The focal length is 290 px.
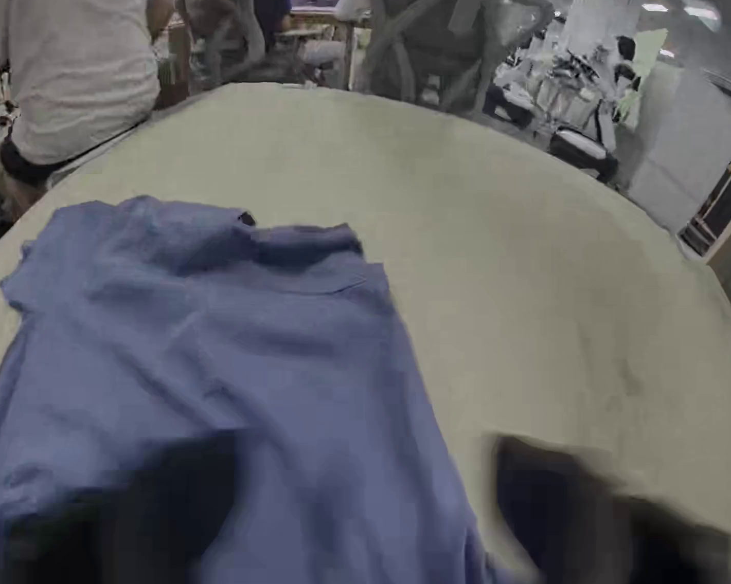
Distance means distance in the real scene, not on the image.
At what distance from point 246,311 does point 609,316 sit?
1.332 ft

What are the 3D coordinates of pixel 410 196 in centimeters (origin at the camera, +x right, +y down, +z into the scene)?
(5.7, -12.2, 36.0)

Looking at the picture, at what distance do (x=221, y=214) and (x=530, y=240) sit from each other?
0.36 metres

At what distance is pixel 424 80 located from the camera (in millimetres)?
750

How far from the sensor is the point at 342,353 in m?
0.20

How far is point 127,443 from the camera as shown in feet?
0.40

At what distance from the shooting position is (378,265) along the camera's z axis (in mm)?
251

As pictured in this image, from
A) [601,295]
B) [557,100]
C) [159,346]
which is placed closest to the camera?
[159,346]

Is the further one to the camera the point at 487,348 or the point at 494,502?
the point at 487,348

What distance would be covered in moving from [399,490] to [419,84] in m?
1.00

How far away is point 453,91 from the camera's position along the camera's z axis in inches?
29.91

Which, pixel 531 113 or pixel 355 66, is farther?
pixel 531 113

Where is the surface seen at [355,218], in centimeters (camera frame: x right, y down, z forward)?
(-1.1, -8.0, 31.2)

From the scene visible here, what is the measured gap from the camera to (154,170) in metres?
0.34

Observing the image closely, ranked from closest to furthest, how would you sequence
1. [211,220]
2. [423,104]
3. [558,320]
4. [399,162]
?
[211,220] < [558,320] < [399,162] < [423,104]

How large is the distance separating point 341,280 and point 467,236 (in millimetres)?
175

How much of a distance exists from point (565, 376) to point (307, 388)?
0.740 feet

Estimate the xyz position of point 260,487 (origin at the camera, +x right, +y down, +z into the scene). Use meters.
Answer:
(-0.061, 0.111, 0.137)

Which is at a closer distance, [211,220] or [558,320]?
[211,220]

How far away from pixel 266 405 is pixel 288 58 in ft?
4.80

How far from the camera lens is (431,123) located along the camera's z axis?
1.986 feet

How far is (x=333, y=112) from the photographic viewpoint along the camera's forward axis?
55.0 centimetres

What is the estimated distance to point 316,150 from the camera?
41.3 centimetres
